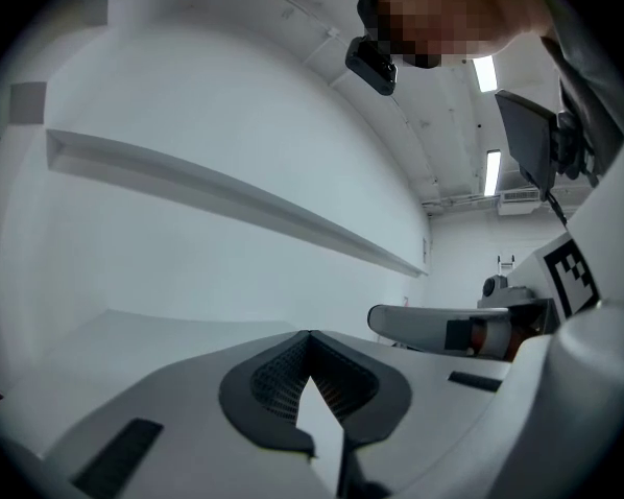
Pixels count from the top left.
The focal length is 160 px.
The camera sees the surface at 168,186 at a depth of 24.4 in.
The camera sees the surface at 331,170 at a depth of 47.9 in.
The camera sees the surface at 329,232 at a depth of 54.5 in.
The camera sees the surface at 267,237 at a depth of 39.9 in.
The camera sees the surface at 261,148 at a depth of 32.3 in.
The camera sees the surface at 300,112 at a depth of 40.2 in.
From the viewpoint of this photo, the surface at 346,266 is 59.5 in away.
